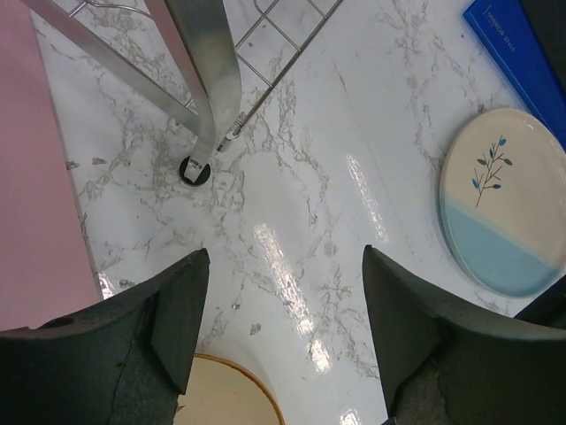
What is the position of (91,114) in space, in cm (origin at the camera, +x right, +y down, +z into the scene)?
(-14.2, -7.1, 24.7)

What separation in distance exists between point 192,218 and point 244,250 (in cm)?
4.8

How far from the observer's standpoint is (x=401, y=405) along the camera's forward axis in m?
0.100

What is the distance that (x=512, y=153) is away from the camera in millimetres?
386

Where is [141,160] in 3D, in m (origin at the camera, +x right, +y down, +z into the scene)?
(-0.109, -0.040, 0.257)

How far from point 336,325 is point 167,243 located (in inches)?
6.28

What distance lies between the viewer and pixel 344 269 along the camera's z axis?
311 millimetres

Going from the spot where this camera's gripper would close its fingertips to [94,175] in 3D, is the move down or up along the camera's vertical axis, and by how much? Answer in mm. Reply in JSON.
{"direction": "up", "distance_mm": 46}

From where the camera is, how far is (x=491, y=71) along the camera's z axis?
0.394m

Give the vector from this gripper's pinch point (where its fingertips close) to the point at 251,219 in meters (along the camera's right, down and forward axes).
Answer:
(-0.028, -0.014, 0.135)

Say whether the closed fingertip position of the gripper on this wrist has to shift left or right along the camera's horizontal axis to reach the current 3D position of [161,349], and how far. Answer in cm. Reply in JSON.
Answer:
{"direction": "left", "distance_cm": 3.3}

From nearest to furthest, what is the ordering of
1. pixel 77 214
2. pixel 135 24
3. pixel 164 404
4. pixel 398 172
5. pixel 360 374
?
pixel 164 404 < pixel 77 214 < pixel 135 24 < pixel 360 374 < pixel 398 172

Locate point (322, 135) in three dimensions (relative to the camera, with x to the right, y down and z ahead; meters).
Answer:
(0.031, -0.071, 0.312)

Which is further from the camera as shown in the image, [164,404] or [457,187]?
[457,187]

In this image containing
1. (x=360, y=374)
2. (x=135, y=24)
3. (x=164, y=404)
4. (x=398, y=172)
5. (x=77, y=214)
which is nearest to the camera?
(x=164, y=404)

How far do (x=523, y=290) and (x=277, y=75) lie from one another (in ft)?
1.134

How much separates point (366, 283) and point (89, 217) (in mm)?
201

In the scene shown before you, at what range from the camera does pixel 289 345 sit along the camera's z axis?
0.289 m

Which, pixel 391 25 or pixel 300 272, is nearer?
pixel 300 272

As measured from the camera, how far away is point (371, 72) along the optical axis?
1.101 feet

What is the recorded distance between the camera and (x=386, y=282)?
0.371ft

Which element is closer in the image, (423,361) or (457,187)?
(423,361)

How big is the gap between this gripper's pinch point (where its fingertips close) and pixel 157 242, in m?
0.144

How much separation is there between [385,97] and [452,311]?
297 mm

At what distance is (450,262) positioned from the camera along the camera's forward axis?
355 millimetres

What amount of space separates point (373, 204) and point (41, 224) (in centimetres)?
26.4

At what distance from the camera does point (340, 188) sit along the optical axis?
0.315 m
